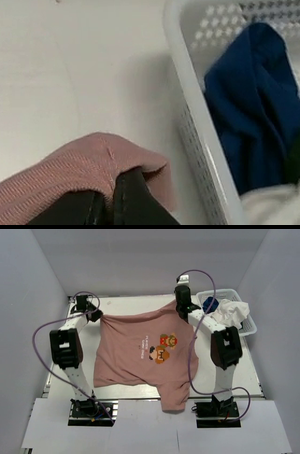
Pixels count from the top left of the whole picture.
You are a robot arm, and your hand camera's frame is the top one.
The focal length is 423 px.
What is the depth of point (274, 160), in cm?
31.7
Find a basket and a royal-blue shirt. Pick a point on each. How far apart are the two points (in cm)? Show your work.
Basket: at (191, 85), depth ≈ 29.2 cm
Royal-blue shirt: at (251, 108), depth ≈ 32.1 cm
Gap across the image ≈ 5.1 cm
Depth gap = 32.1 − 29.2 = 2.9 cm
Distance = √(gap across the image² + depth gap²) = √(5.1² + 2.9²) = 5.9 cm
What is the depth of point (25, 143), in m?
0.349
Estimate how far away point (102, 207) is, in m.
0.099
